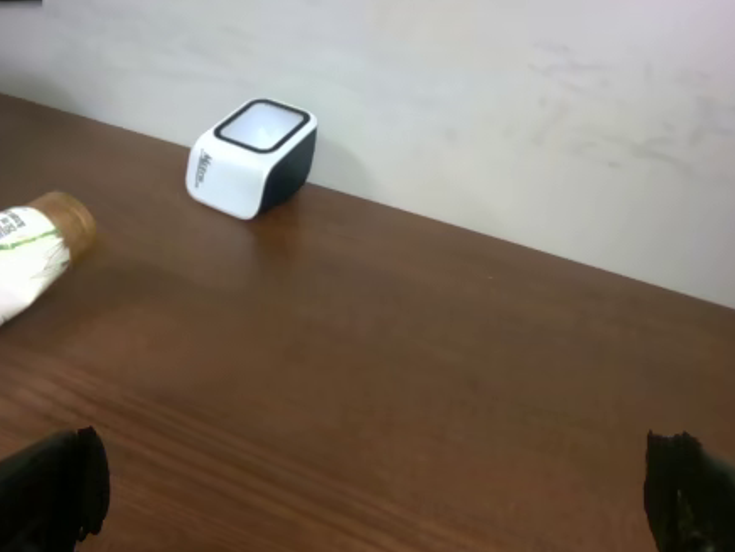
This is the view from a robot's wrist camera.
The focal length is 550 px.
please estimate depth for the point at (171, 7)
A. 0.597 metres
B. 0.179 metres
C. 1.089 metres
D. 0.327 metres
A. 0.597 metres

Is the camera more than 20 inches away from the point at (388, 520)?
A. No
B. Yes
A. No

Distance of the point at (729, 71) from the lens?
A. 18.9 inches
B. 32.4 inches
A. 18.9 inches

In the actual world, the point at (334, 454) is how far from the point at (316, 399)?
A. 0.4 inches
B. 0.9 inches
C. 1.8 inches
C. 1.8 inches

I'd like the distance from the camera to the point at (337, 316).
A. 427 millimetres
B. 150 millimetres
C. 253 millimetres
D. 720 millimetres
A. 427 millimetres

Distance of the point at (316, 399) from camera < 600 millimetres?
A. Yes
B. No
A. Yes

